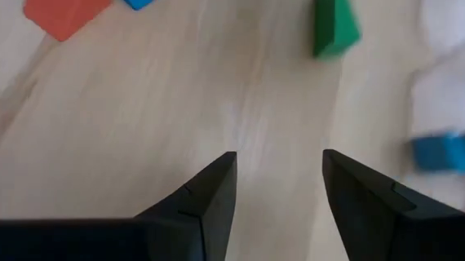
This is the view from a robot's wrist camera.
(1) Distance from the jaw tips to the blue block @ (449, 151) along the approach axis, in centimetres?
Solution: approx. 6.7 cm
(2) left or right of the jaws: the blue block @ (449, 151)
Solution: right
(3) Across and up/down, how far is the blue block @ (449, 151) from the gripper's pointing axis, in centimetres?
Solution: right by 12.7 cm, down by 3.2 cm
